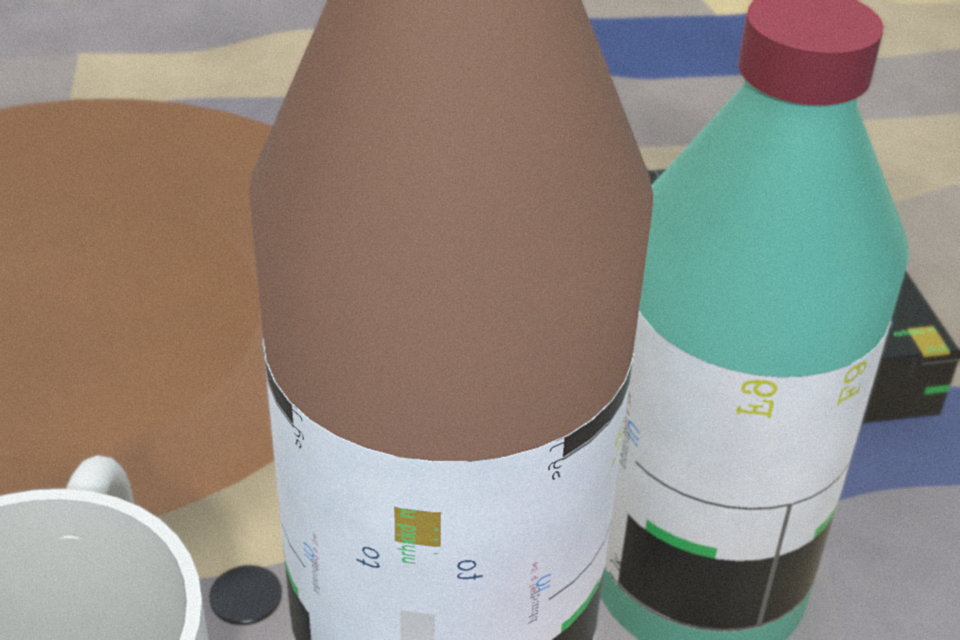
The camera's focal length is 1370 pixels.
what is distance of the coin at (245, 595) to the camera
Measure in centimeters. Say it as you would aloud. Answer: forty-one centimetres
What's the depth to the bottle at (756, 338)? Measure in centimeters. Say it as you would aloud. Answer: thirty-two centimetres
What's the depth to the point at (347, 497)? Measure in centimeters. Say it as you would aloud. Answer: twenty-seven centimetres
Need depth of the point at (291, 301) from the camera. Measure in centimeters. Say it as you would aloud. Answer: twenty-four centimetres
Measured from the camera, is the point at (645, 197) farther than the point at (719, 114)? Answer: no
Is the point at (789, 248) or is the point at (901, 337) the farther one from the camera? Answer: the point at (901, 337)
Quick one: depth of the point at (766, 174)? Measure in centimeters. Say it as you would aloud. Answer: thirty-one centimetres
